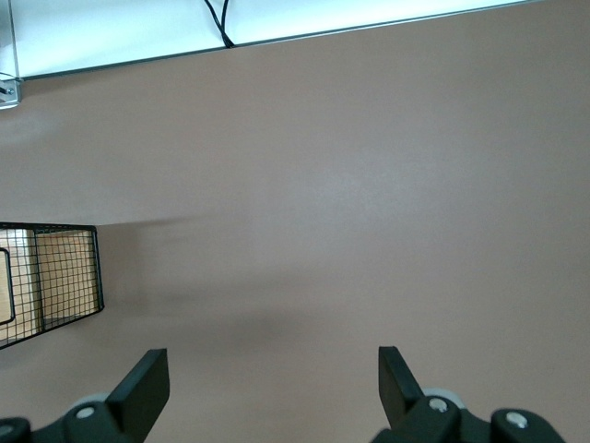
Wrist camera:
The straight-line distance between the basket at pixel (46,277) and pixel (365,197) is 53 cm.
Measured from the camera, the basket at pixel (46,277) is 55 cm away.
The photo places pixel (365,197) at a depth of 63 cm.
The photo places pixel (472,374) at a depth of 62 cm.
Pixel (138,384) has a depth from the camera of 12 cm.
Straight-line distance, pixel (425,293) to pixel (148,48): 68 cm.
